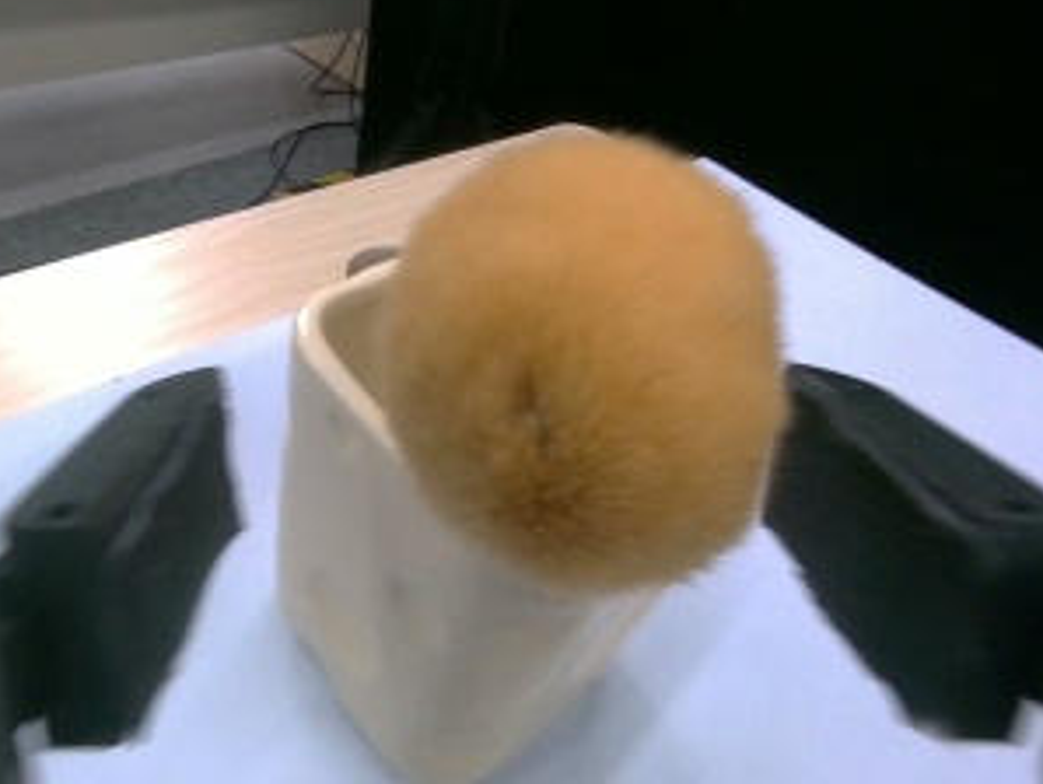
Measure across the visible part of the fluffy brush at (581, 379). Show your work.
Actual size: about 4.6 cm
Endpoints: (560, 139), (601, 589)
Size in the image = sqrt((601 - 560)^2 + (589 - 139)^2) = 452 px
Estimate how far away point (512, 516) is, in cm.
7.5
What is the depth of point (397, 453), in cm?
13.0
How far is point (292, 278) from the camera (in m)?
0.365
